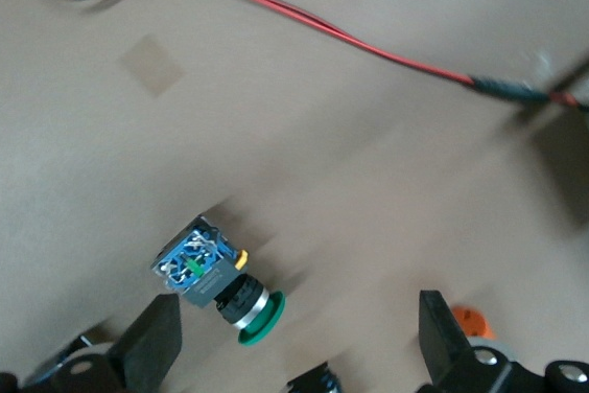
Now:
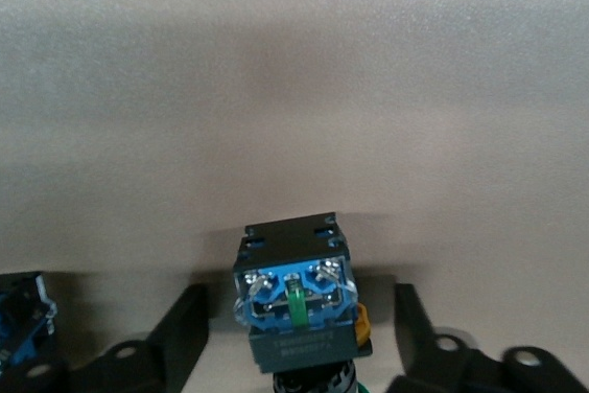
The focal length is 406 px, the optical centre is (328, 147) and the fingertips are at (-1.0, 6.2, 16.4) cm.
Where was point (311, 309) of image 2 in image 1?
[200, 264]
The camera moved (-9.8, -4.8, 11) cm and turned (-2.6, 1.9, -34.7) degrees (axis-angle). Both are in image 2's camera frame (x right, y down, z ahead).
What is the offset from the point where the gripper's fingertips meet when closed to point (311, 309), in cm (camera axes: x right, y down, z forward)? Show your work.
In image 1: (200, 264)
Lens distortion: small
With the camera's turn undone = (200, 264) rotated by (2.6, -1.9, 34.7) degrees = (148, 149)
Disparity in x = 148 - 311 = -163 px
Pixels from centre = 148 - 328 = -180 px
Depth = (focal length * move right - pixels from centre * move ahead) / disparity = (406 * (-9.8) - (-180) * 11) / (-163) = (-3978.8 - (-1980)) / (-163) = -1998.8 / (-163) = 12.3 cm
Right of the camera = (x - centre x) * depth / focal length = (311 - 328) * 12.3 / 406 = -0.5 cm
Down from the camera = (y - centre y) * depth / focal length = (309 - 147) * 12.3 / 406 = 4.9 cm
Offset = (right, down, depth) - fingertips = (-0.5, 4.9, 12.3) - (-1.0, 6.2, 16.4) = (0.5, -1.3, -4.1) cm
Between the fingers? maybe
